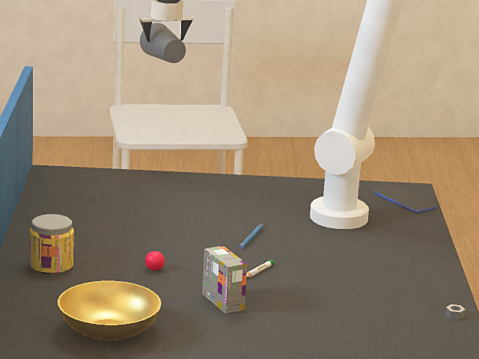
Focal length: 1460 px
Q1. which one closer to camera, the spot at 179,75 or the spot at 25,192?
A1. the spot at 25,192

Q2. How far from the camera would you say the ball at 154,260 is? No need to be exact.
A2. 3.0 m

Q3. Find the distance between the bowl at 109,309 and the camera. No need to be exact.
A3. 2.8 m

Q4. Camera distance of the marker at 260,268? No need to be exact.
A4. 3.0 m

Q5. I'm wondering how far the pen at 251,236 is from the ball at 154,260. No need to be exact.
A5. 0.3 m

Q6. Compare the depth of the pen at 251,236 and the spot at 477,188; which is closer to the camera?
A6. the pen at 251,236

Q7. I'm trying to tell which is farther from the camera, the spot at 40,332 or the spot at 330,204.
A7. the spot at 330,204

Q8. Determine the distance from the spot at 477,188 to the bowl at 109,309. No need to be exact.
A8. 3.4 m

